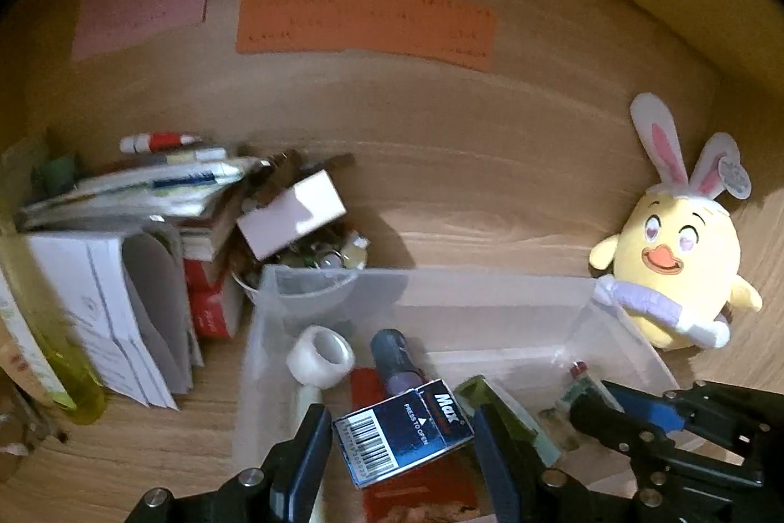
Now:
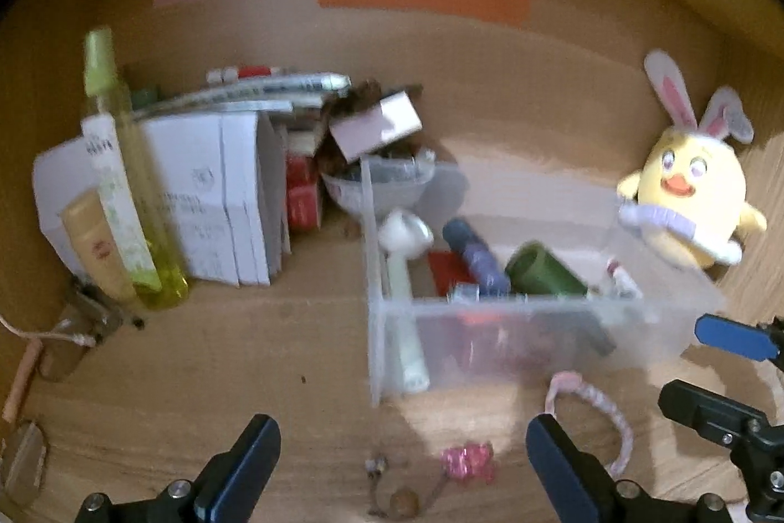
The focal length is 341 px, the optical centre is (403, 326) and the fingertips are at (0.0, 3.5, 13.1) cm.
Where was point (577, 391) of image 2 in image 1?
out of view
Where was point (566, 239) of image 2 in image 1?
[526, 334]
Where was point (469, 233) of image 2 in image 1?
[397, 354]
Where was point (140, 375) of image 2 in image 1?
[68, 496]
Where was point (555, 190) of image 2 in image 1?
[511, 283]
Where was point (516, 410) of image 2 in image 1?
out of view
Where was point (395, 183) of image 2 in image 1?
[311, 290]
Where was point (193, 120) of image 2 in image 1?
[67, 241]
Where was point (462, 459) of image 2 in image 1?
out of view
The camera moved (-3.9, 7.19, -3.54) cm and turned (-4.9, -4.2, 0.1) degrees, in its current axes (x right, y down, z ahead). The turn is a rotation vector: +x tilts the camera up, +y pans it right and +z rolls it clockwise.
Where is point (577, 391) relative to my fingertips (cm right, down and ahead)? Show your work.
In image 1: out of view, so can't triangulate
Depth by eye ≈ 18.9 cm
Right of the camera ≈ 10.8 cm
Down from the camera ≈ 4.0 cm
From the fingertips = (right, down, depth) - fingertips = (10.8, 4.0, 18.9) - (0.0, 3.5, 13.1) = (10.8, 0.5, 5.8) cm
If I closed now, would that point be between the fingertips? no
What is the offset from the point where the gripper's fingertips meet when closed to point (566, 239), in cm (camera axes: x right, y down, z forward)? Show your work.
In image 1: (526, 334)
Lens distortion: too large to triangulate
Depth by eye ≈ 30.4 cm
Right of the camera ≈ 16.2 cm
Down from the camera ≈ -8.7 cm
From the fingertips = (right, down, depth) - fingertips = (16.2, -8.7, 30.4) - (0.0, 3.5, 13.1) = (16.2, -12.2, 17.3) cm
If I closed now, would that point be between the fingertips? no
